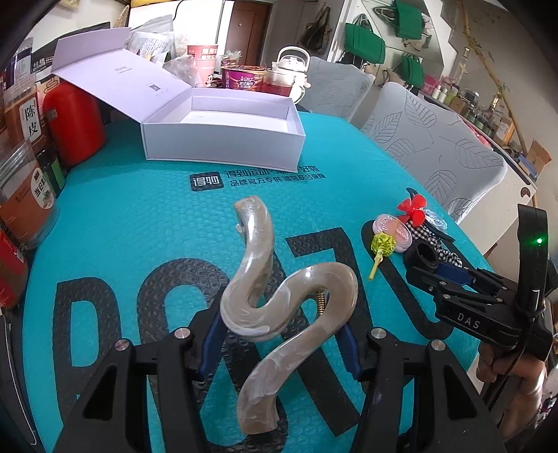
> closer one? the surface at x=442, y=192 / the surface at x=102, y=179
surface at x=102, y=179
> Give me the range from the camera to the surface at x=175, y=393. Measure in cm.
4.5
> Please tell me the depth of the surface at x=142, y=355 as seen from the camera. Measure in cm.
6.2
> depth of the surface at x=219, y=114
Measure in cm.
38.6
